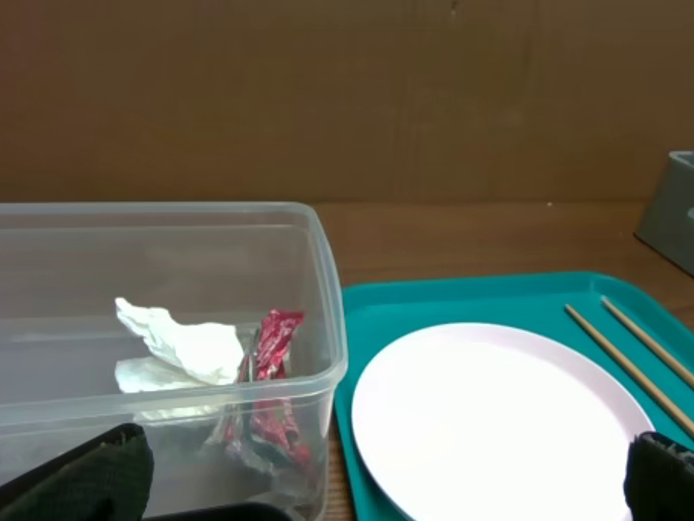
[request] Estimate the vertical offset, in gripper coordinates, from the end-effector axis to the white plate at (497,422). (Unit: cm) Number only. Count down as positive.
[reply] +15.1
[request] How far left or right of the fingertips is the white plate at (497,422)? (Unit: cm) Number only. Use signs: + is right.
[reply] +6.8
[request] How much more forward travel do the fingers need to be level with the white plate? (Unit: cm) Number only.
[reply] 17.3
